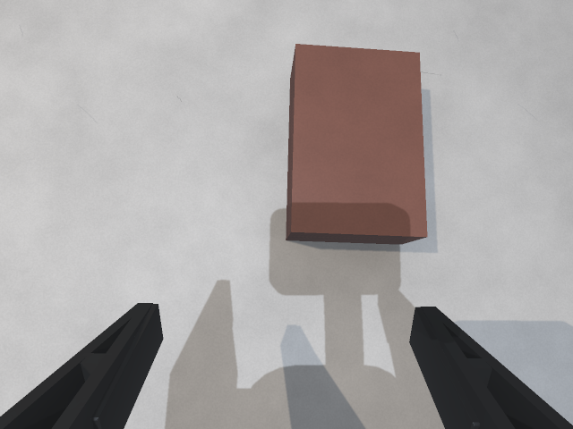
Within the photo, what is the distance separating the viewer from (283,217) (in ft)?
0.60

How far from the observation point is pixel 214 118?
18.9cm

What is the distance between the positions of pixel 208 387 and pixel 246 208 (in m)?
0.08

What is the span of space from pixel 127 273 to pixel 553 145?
0.22 metres

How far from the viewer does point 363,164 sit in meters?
0.16

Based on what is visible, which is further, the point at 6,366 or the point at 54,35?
the point at 54,35

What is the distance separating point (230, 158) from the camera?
18.6 centimetres

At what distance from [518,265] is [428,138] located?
3.01 inches

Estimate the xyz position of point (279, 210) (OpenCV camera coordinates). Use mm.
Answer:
(-3, -2, 183)

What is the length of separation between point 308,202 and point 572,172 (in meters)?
0.15

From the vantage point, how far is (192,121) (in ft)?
0.62

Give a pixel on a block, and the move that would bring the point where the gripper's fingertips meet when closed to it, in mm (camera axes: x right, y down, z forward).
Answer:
(355,147), offset (29, -56, 64)

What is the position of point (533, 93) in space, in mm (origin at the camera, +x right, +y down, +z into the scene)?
(132, -65, 205)

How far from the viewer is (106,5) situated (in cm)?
19.6

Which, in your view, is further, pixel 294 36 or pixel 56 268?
pixel 294 36

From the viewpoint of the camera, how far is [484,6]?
213mm

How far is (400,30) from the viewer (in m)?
0.21

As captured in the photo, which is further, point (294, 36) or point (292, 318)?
point (294, 36)
